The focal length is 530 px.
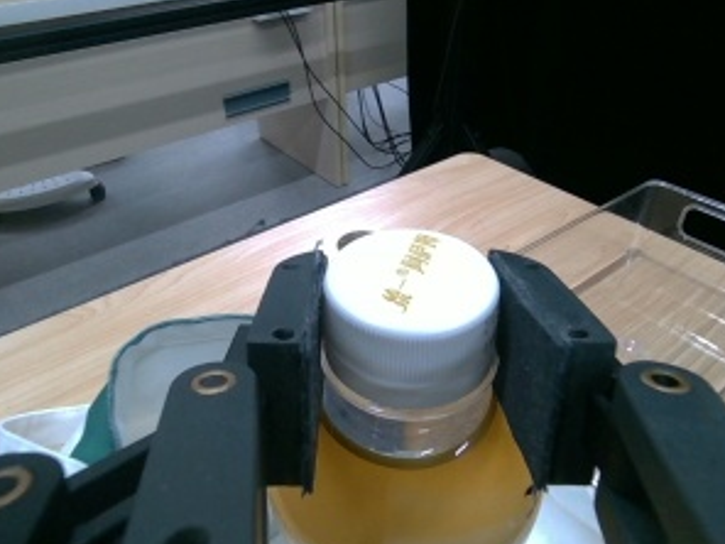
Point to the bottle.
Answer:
(407, 459)

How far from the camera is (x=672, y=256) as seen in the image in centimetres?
50.8

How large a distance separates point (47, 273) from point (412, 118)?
1.162 metres

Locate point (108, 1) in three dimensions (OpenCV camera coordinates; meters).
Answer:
(-0.561, -0.599, 1.146)

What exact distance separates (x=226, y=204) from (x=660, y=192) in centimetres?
153.1

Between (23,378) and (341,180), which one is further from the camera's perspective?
(341,180)

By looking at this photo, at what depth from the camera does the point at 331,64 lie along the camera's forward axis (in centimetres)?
164.2

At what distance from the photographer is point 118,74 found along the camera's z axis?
1295mm

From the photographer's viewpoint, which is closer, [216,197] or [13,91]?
[13,91]

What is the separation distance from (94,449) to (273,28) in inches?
57.41

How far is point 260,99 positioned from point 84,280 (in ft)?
2.400

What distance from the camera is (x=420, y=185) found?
2.124 ft

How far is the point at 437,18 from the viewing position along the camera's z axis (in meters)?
1.378

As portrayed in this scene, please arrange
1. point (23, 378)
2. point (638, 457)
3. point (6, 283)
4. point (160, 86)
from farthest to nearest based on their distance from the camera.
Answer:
point (6, 283) > point (160, 86) > point (23, 378) > point (638, 457)

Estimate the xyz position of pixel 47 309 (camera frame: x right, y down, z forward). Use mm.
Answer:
(-844, 102, 1400)

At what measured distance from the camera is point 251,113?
61.61 inches

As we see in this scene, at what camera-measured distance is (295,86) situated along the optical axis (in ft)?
5.269

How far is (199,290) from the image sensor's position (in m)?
0.500

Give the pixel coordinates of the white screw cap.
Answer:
[410, 302]
